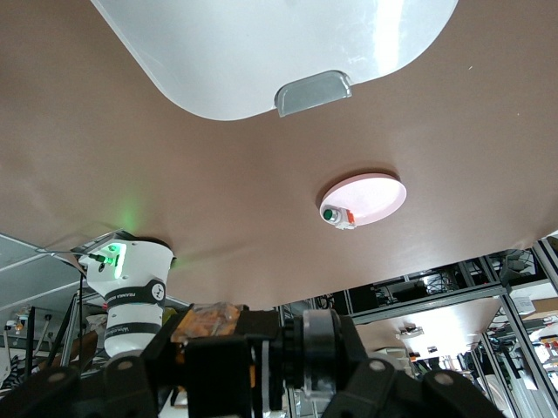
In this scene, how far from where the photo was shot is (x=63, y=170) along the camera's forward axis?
54.8cm

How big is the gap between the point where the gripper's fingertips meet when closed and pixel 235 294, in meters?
1.056

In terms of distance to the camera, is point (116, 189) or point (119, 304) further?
point (119, 304)

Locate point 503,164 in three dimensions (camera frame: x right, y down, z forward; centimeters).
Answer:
(45.8, -10.1, 69.2)

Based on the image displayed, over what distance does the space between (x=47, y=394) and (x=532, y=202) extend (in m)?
1.044

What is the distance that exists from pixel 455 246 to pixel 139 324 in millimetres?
921

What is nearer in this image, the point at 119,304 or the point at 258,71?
the point at 258,71

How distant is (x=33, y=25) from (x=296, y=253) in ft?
2.407

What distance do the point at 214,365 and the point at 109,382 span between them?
32 mm

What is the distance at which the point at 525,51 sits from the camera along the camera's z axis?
46.2 cm

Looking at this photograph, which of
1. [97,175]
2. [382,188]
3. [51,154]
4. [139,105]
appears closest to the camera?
[139,105]

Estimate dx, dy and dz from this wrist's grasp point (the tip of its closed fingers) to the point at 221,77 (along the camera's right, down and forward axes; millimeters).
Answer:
(-37, -168, 97)

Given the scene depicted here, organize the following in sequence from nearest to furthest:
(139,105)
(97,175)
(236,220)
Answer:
(139,105), (97,175), (236,220)

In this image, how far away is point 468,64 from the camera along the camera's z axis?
1.532 feet

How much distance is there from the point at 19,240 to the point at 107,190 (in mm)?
285

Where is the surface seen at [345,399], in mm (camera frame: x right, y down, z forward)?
(17, 49, 88)

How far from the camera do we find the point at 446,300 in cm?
181.9

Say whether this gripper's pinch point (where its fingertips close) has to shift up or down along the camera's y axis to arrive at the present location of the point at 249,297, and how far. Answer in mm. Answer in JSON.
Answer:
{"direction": "down", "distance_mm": 244}

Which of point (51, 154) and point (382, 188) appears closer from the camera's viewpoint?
point (51, 154)

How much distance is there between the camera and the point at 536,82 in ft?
1.676

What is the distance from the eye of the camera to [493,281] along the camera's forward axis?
1785 millimetres

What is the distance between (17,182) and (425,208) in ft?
2.718

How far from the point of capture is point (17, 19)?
13.83 inches

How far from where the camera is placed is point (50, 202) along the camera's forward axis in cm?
61.6

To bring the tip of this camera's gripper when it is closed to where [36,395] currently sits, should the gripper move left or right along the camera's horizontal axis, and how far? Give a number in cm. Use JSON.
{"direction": "left", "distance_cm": 5.9}

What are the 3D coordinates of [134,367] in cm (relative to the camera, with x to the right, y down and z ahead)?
(-4.8, 5.1, 11.0)

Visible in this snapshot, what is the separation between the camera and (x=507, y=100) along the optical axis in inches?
21.18
